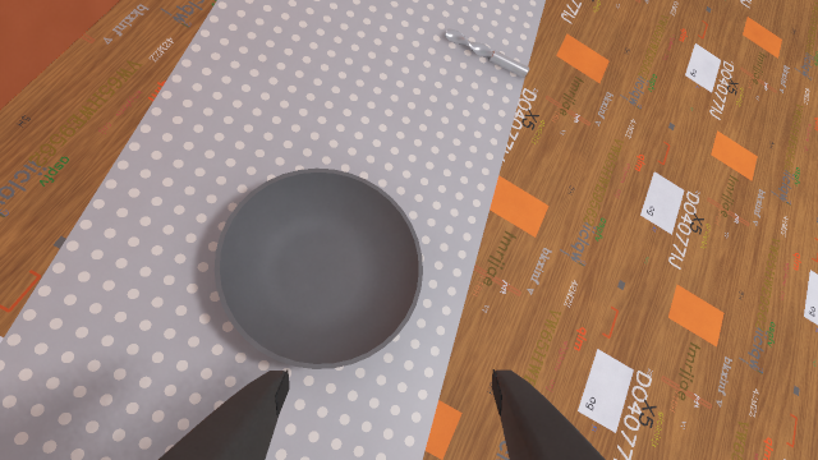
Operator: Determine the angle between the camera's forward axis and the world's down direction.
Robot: 23 degrees
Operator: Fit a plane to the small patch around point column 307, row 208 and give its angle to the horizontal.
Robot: 37 degrees
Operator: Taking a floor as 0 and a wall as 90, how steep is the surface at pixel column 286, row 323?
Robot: 33 degrees
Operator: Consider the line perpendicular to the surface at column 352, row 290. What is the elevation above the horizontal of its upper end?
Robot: 90 degrees
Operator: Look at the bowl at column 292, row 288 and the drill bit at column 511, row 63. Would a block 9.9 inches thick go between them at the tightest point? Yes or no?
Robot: no
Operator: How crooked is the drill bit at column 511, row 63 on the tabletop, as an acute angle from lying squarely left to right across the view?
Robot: 20 degrees
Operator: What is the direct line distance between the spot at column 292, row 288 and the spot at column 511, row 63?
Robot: 10.9 inches
